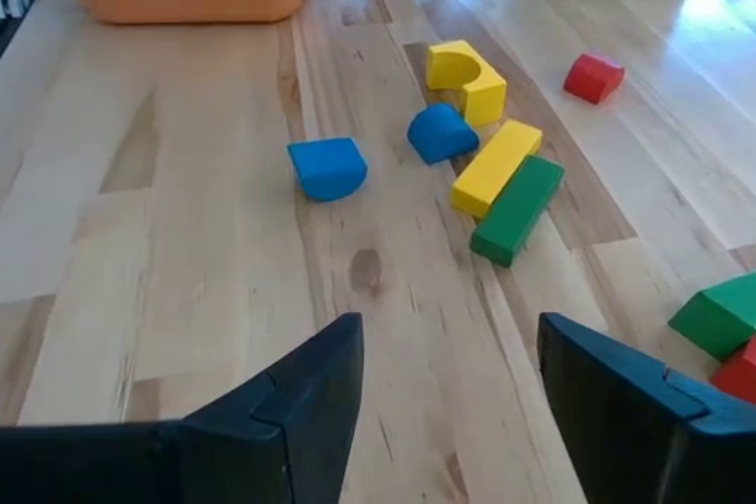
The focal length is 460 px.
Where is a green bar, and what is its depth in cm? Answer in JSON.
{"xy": [503, 231], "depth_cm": 23.8}
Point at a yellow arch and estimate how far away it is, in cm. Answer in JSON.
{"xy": [458, 70], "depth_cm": 32.2}
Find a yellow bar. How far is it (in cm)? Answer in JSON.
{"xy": [514, 142], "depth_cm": 28.0}
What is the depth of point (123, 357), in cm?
20.6
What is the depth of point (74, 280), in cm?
23.0
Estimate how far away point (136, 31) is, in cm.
38.5
